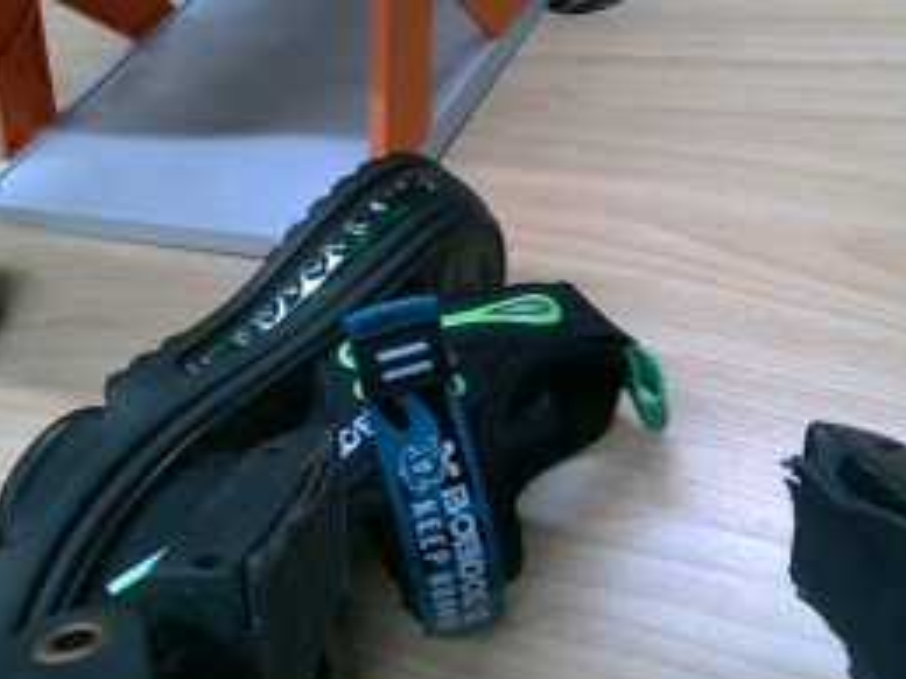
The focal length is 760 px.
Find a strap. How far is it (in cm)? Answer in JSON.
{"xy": [407, 372], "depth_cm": 14.8}
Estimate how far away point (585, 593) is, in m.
0.193
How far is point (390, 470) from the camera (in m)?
0.148
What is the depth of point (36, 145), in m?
0.395
